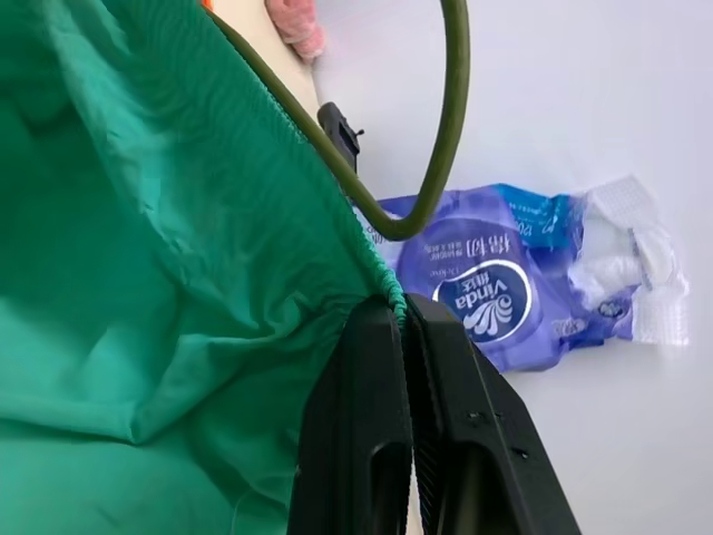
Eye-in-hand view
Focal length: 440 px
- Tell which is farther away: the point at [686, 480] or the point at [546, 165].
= point at [546, 165]
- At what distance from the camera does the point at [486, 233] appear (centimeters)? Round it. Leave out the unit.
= 54
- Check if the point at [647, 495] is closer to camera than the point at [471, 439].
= no
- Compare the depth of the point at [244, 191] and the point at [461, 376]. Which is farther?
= point at [244, 191]
